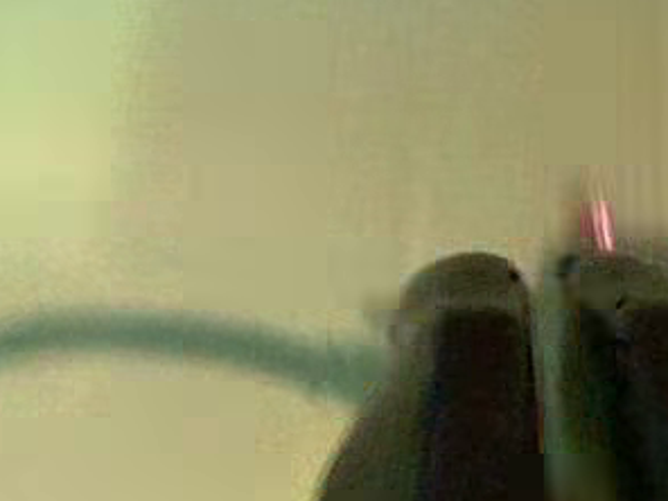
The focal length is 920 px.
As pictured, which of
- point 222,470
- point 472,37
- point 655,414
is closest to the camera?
point 655,414

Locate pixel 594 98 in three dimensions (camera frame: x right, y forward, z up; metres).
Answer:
(0.041, 0.140, 0.024)

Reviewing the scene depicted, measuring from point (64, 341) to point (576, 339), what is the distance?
2.85 inches

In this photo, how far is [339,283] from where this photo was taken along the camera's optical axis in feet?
0.431

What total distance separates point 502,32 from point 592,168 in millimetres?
29

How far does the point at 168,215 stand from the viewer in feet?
0.454

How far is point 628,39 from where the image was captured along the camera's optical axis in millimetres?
144

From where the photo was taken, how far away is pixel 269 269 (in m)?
0.133

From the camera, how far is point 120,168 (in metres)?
0.142

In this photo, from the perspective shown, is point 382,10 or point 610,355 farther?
point 382,10

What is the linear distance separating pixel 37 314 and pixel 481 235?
6.3cm

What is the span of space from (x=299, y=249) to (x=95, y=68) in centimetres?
4.6

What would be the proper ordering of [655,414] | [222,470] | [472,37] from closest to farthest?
[655,414] < [222,470] < [472,37]

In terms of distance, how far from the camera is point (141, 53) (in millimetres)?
151

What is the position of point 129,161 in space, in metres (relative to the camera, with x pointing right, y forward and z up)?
(-0.030, 0.143, 0.014)

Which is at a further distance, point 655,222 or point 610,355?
point 655,222

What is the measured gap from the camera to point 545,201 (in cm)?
13.4

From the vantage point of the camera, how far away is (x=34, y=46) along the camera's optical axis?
153mm

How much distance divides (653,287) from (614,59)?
2.84 inches

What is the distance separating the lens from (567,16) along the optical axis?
14.7 cm

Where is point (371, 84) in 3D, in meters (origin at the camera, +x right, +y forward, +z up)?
(0.006, 0.145, 0.026)

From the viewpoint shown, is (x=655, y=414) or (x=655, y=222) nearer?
(x=655, y=414)
